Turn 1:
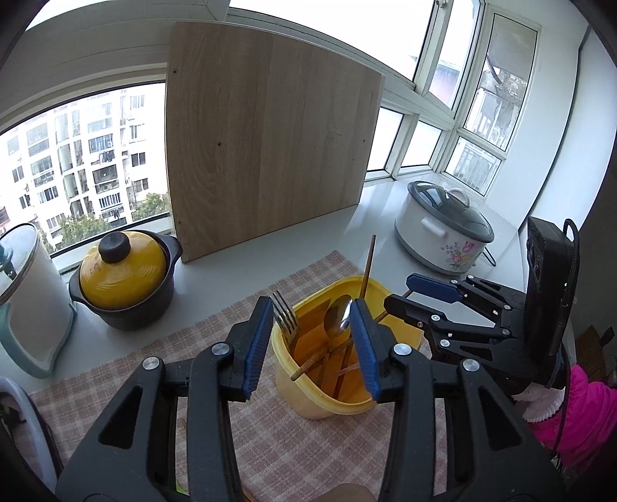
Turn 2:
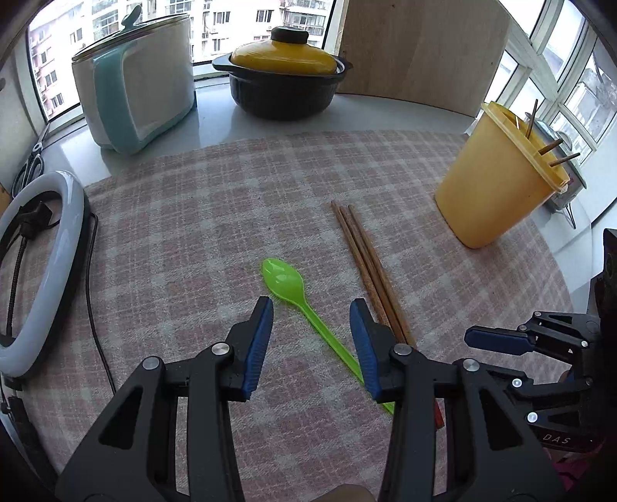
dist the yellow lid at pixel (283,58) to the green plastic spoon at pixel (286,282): 9.8 inches
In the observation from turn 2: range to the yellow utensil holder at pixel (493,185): 6.7 inches
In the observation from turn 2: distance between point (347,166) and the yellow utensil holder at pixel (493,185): 6.4 inches
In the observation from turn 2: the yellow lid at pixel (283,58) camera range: 8.5 inches
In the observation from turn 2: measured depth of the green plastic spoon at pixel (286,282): 6.7 inches
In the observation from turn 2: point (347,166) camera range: 10.2 inches
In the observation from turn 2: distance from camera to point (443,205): 9.6 inches
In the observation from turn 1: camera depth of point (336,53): 15.2 inches
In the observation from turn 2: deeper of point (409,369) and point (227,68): Point (227,68)
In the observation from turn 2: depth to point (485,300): 8.0 inches
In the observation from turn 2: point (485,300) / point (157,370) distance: 11.2 inches
